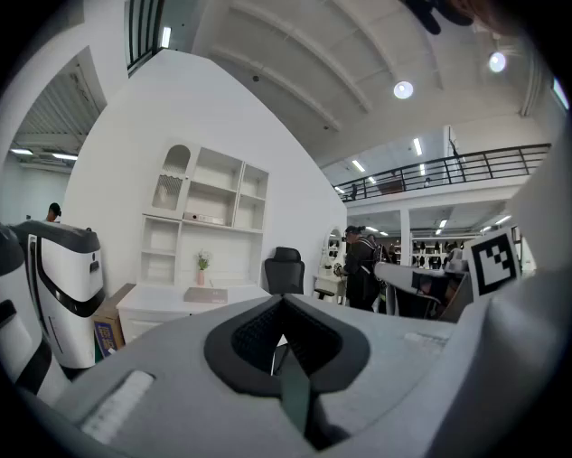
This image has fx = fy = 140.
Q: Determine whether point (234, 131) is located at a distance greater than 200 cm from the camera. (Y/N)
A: N
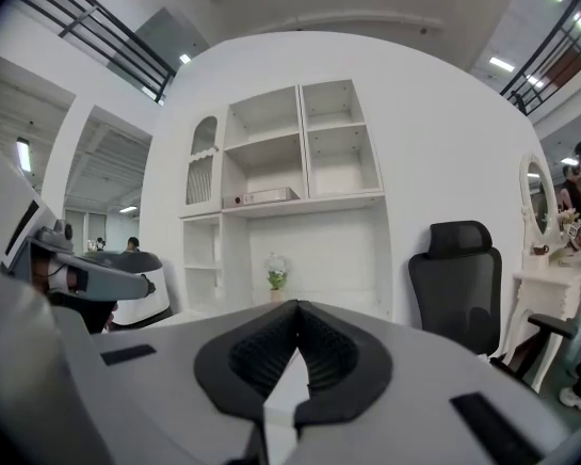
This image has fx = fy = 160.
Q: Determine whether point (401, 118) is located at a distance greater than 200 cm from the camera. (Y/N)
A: N
